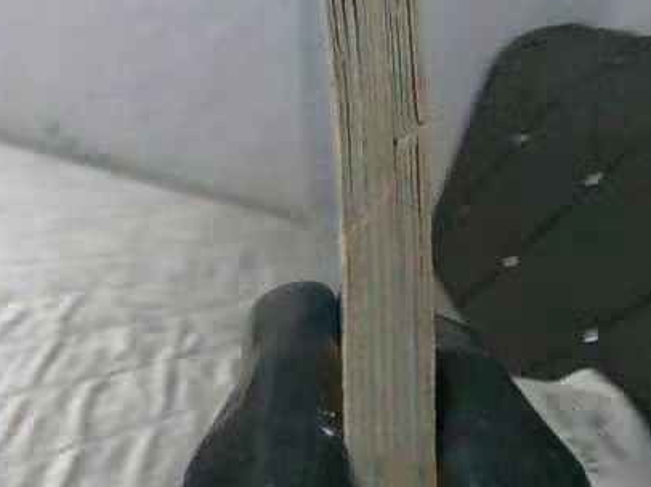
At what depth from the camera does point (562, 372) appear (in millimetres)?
876

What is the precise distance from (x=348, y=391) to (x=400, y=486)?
10 millimetres

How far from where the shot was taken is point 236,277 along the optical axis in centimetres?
110.8

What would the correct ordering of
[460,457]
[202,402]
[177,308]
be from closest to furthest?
[460,457]
[202,402]
[177,308]

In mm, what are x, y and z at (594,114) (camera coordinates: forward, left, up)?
(970, -392, 188)

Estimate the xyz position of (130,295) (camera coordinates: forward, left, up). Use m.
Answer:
(0.947, 0.282, -0.076)

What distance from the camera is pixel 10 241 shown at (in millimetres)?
993

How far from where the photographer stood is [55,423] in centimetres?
66.4

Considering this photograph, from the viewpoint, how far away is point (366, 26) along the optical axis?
77 mm

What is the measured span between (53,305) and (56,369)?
14.3 centimetres

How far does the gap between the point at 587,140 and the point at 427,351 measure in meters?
0.991

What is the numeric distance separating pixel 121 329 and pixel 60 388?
0.153 m

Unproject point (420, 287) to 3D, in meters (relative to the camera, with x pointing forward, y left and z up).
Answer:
(0.068, -0.010, -0.005)

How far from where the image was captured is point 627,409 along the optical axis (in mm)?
710

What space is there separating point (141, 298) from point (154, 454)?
32.8 cm

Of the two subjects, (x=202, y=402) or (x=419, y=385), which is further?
(x=202, y=402)

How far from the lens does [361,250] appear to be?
6.9 cm

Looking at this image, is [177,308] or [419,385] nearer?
[419,385]

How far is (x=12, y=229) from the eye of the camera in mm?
1028

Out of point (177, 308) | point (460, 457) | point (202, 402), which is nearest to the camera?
point (460, 457)

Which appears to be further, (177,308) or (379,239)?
(177,308)

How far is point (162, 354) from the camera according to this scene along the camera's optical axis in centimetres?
83.8
